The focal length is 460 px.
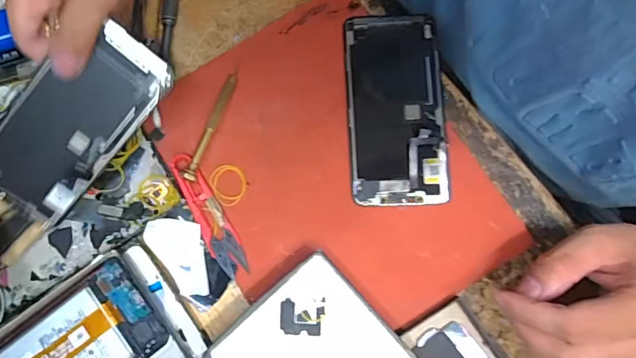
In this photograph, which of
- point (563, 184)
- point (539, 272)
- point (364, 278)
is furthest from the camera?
point (563, 184)

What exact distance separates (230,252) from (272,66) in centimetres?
15.1

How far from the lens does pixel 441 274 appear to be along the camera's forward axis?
1.148ft

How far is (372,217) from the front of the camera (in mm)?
356

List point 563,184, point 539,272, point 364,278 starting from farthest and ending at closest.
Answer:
point 563,184 → point 364,278 → point 539,272

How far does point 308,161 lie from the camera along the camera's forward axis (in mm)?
359

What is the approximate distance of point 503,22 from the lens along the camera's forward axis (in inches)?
12.98

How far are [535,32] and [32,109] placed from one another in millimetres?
343

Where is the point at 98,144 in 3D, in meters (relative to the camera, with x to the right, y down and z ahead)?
(-0.159, -0.025, 0.314)

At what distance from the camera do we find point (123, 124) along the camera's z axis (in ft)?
1.034

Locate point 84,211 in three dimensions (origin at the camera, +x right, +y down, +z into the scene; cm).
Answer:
(-18.4, 2.6, 34.1)

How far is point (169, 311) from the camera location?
337mm

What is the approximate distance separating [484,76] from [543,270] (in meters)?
0.158

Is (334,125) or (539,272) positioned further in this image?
(334,125)

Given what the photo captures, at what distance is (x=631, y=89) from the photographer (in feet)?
0.998

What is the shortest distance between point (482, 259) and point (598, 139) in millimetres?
117

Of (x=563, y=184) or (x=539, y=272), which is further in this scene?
(x=563, y=184)

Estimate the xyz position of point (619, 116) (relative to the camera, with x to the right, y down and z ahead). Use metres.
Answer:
(0.195, -0.041, 0.322)

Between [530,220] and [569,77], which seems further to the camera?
[530,220]

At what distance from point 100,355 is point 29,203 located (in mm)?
122

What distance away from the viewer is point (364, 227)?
355 millimetres

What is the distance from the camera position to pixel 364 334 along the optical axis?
32.7cm

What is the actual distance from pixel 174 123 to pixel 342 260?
0.558 feet
